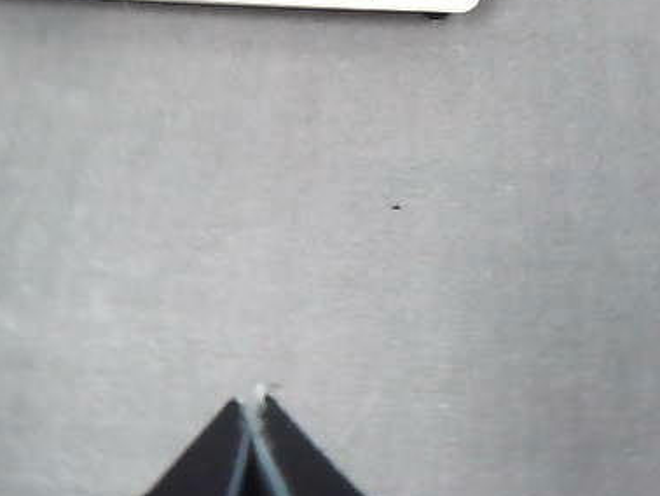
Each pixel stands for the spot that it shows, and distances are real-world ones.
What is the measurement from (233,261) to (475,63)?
20.5 cm

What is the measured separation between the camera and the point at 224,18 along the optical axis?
1.720 feet

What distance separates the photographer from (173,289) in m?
0.43

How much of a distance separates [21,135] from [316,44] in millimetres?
196

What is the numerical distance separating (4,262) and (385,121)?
0.24 meters

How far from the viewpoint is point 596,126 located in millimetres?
493

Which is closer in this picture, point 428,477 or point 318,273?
point 428,477

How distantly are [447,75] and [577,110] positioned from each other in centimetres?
8.0

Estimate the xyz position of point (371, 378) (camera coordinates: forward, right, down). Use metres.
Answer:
(0.411, 0.021, 0.068)

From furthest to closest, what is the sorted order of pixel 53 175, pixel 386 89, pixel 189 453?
pixel 386 89
pixel 53 175
pixel 189 453

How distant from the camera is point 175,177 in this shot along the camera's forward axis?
0.46 m

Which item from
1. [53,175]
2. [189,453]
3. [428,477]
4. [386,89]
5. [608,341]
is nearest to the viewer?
[189,453]

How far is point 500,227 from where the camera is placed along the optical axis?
0.46m

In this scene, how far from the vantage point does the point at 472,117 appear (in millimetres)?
493

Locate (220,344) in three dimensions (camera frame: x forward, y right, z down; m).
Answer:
(0.416, -0.058, 0.052)

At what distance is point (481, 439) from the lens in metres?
0.40

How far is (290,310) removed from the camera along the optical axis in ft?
1.40

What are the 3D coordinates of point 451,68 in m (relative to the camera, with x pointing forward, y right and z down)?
(0.511, 0.076, -0.113)

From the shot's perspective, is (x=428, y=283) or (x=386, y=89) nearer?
(x=428, y=283)

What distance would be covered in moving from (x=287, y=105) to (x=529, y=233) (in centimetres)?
16.4

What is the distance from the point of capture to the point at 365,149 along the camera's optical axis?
1.572 ft

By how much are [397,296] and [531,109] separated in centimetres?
15.4
